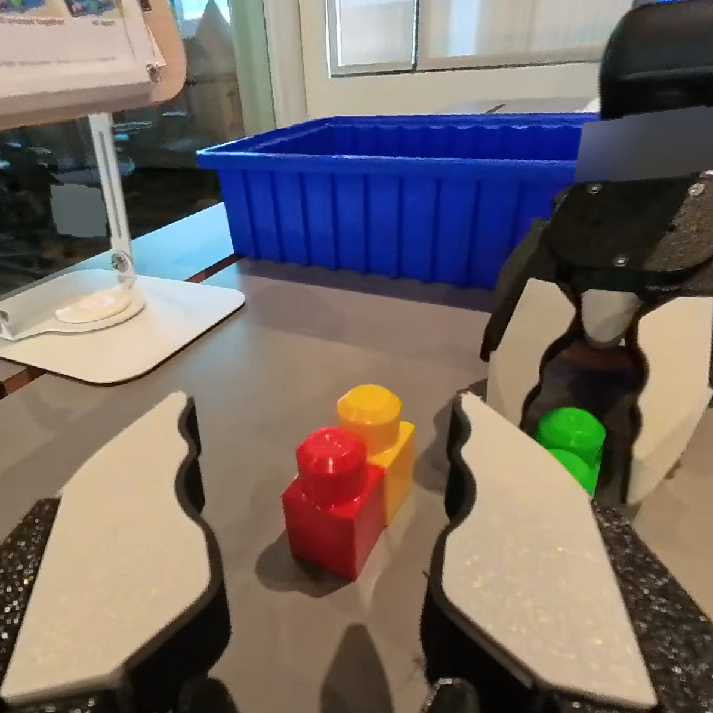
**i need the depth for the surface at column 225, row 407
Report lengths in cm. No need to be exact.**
That's 30 centimeters.

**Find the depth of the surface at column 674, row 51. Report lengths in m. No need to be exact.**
0.18 meters.

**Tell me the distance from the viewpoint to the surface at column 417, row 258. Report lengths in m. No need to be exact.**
Depth: 0.45 meters.

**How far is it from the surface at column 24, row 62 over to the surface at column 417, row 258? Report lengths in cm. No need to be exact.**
31 centimeters or so.

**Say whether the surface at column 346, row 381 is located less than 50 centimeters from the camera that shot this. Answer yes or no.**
yes

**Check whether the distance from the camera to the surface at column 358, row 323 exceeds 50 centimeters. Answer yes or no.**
no

